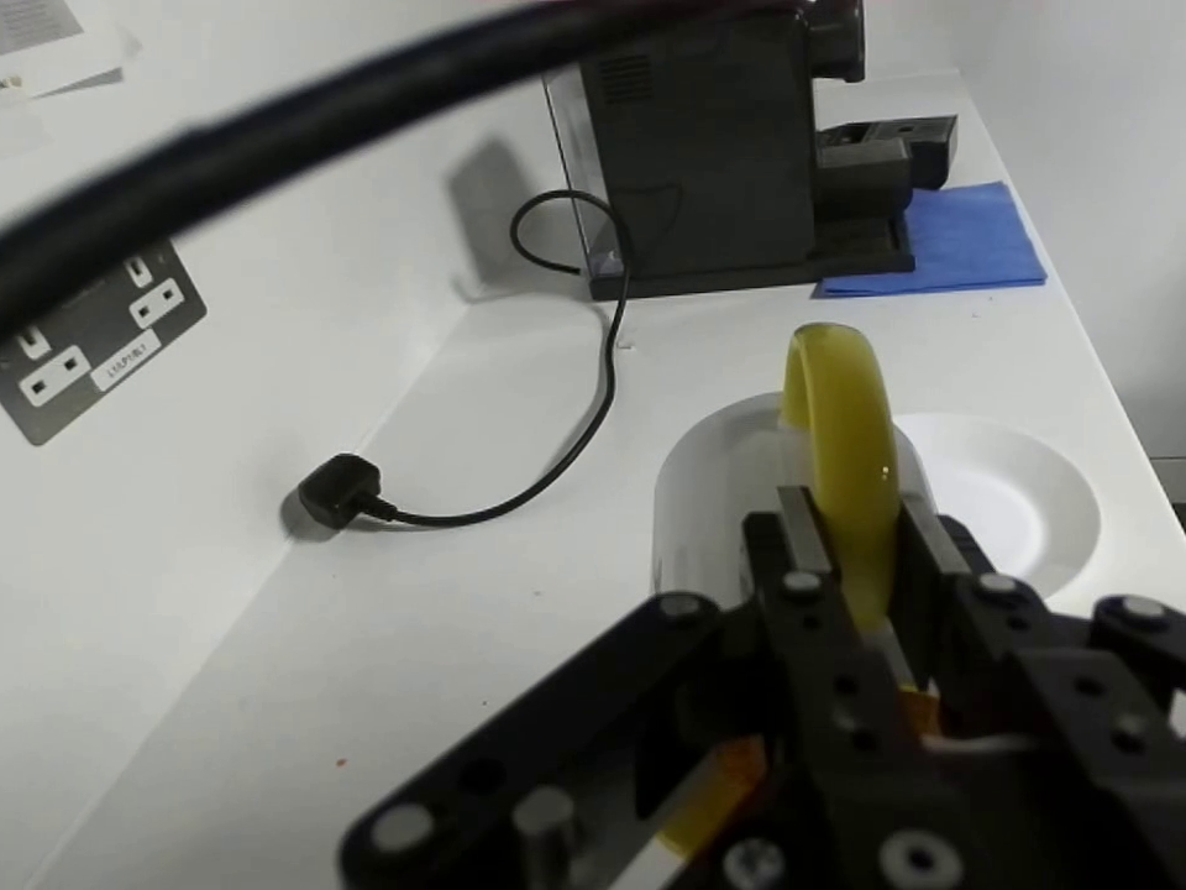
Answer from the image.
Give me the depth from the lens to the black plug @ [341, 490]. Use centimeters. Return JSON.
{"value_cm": 57.5}
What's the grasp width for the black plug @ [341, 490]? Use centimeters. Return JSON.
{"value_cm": 5.4}
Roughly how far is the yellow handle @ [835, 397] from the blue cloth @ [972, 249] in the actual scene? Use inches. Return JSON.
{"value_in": 28.1}
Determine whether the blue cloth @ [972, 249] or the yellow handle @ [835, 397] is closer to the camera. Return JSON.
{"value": "yellow handle"}
